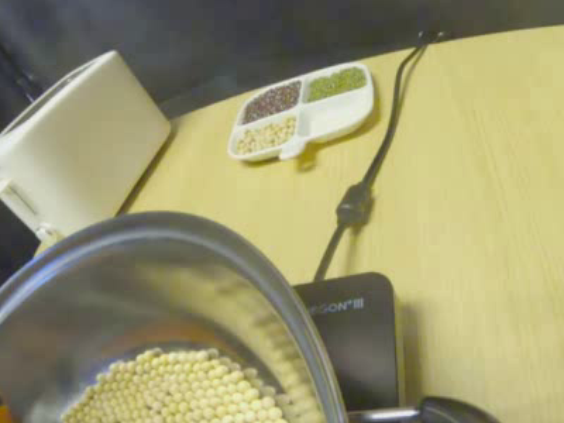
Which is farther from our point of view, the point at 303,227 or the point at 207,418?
the point at 303,227

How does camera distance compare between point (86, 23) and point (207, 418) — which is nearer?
point (207, 418)

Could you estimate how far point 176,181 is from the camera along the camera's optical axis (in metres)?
0.496

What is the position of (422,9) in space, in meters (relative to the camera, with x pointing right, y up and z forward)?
(0.157, 0.296, 0.503)

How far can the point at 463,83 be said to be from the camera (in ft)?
1.400

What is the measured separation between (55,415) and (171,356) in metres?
0.103

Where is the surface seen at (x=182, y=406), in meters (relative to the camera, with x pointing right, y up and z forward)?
(-0.056, -0.108, 0.208)

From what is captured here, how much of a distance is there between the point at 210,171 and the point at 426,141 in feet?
0.737

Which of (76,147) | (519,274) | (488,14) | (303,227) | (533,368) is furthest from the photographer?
(488,14)

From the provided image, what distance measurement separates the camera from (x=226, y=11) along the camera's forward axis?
54.3cm

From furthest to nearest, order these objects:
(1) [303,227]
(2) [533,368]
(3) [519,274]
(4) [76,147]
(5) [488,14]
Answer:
(5) [488,14] > (4) [76,147] > (1) [303,227] > (3) [519,274] > (2) [533,368]

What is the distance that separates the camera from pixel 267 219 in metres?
0.379

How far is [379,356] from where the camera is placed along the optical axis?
7.35 inches

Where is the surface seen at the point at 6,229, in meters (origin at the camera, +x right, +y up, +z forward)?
(-0.398, -0.011, 0.560)

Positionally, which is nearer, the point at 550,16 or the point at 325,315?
the point at 325,315

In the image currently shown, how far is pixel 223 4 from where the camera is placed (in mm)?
537

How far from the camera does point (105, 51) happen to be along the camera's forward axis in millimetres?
606

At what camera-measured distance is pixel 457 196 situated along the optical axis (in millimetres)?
313

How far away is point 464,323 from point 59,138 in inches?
16.01

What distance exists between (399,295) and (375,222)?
77mm

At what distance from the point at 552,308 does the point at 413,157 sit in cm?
19.3

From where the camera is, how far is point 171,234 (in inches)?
7.81

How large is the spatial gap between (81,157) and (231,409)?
1.151 ft
